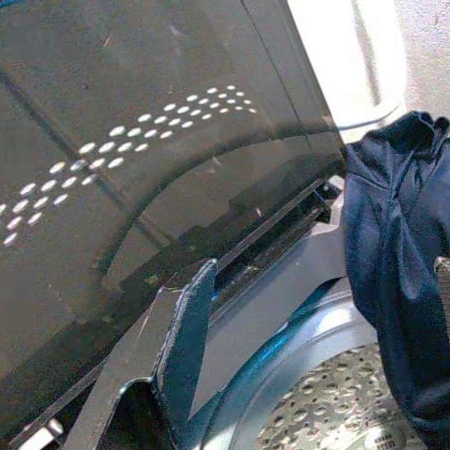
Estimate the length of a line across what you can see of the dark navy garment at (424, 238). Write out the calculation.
Actual span ≈ 29.8 cm
Edges: (393, 396), (448, 121)
Apparent span = √((448 - 393)² + (396 - 121)²) = 280 px
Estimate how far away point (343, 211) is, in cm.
37.8
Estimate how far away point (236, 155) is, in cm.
34.9
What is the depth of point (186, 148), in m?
0.316
